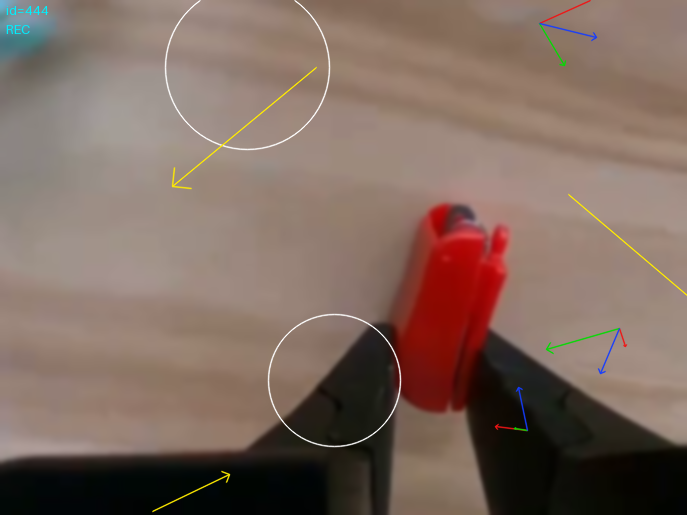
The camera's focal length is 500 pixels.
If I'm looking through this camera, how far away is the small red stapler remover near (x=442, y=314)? 9 cm
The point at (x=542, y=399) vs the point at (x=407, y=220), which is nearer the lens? The point at (x=542, y=399)
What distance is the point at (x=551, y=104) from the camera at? 9 cm
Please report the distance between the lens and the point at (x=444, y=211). 9 cm
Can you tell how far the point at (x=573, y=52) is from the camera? 8 cm
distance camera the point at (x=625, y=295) 10 cm
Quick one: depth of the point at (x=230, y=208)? 11 cm
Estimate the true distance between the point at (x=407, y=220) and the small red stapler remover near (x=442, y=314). 2 cm
